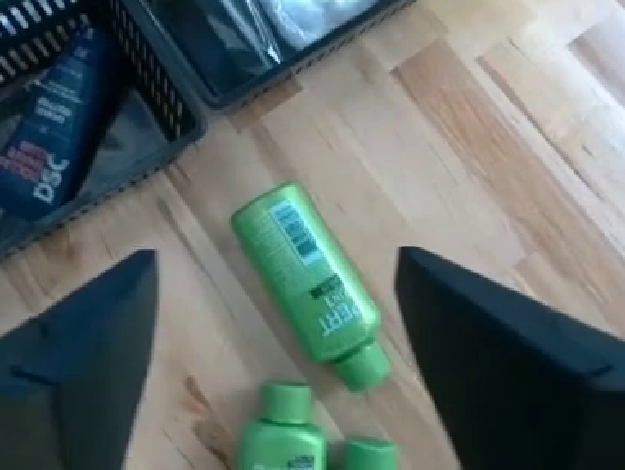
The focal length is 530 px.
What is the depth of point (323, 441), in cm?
22.9
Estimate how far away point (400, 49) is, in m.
0.295
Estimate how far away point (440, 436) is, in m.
0.246
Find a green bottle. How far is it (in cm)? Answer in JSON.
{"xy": [311, 279], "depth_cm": 24.0}
